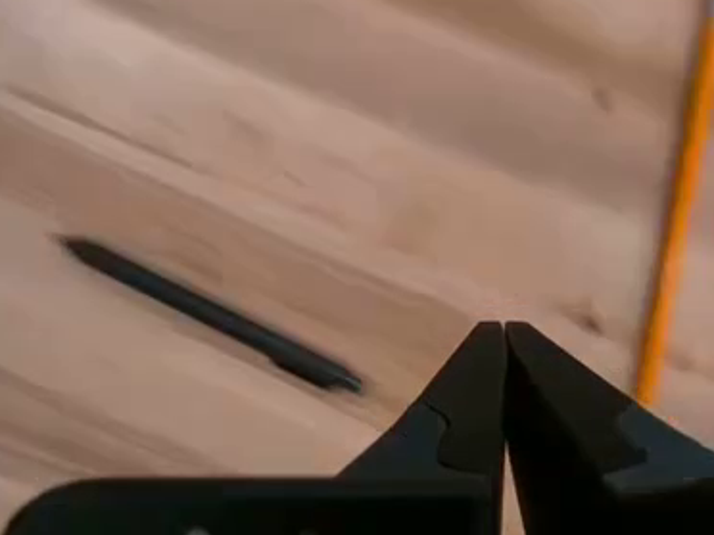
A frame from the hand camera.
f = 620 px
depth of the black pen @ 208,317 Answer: I'd say 11.4 inches.
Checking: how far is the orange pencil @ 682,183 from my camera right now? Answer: The orange pencil @ 682,183 sits about 9.1 inches away.
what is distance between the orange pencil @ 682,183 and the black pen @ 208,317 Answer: approx 8.3 inches
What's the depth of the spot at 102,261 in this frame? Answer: Roughly 11.6 inches from the viewpoint.
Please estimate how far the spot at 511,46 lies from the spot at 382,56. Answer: roughly 2.0 inches
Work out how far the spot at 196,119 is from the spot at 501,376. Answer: Roughly 8.8 inches.
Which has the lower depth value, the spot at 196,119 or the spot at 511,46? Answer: The spot at 511,46 is nearer.
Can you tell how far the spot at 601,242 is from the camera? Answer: It's 9.6 inches away.
